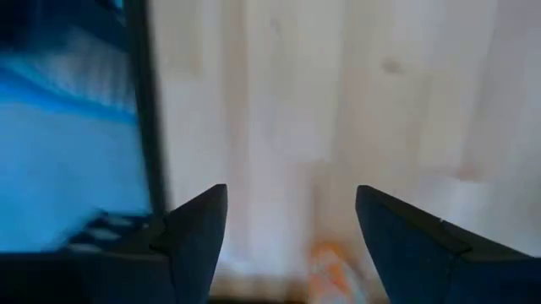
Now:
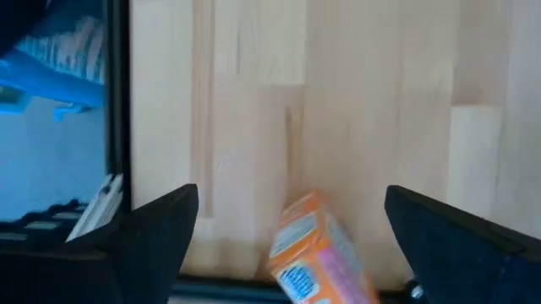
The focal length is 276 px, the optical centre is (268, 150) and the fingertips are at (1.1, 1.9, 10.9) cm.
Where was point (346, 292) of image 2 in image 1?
out of view
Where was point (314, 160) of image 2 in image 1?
[332, 218]
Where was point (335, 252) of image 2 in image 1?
out of view
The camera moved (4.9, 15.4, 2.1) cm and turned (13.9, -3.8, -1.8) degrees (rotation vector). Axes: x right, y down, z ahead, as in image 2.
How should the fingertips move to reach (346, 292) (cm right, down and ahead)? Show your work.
Match in image 1: out of view, so can't triangulate
Depth ≈ 16.1 cm
Right of the camera = (x − centre x) × depth ÷ focal length = (346 − 268) × 16.1 ÷ 276 = 4.6 cm
Down from the camera = (y − centre y) × depth ÷ focal length = (292 − 150) × 16.1 ÷ 276 = 8.3 cm
Offset = (right, down, depth) − fingertips = (4.6, 8.3, 16.1) − (1.1, 1.9, 10.9) = (3.5, 6.4, 5.2) cm
Would closing now pinch that exact spot? no
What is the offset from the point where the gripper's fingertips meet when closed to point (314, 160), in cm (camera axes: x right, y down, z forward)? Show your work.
Match in image 1: (332, 218)
Lens distortion: small
Without the rotation = (332, 218) rotated by (-13.9, 3.8, 1.8) degrees = (356, 300)
Disparity in y = 300 − 160 = 140 px
Pixels from centre = 300 − 150 = 150 px
Depth = (focal length × move down − pixels from centre × move ahead) ÷ disparity = (276 × 15.4 − 150 × 2.1) ÷ 140 = (4250.4 − 315) ÷ 140 = 3935.4 ÷ 140 = 28.1 cm
Right of the camera = (x − centre x) × depth ÷ focal length = (314 − 268) × 28.1 ÷ 276 = 4.7 cm
Down from the camera = (y − centre y) × depth ÷ focal length = (160 − 150) × 28.1 ÷ 276 = 1.0 cm
Offset = (right, down, depth) − fingertips = (4.7, 1.0, 28.1) − (1.1, 1.9, 10.9) = (3.6, -0.9, 17.2) cm
Would closing now pinch that exact spot? no
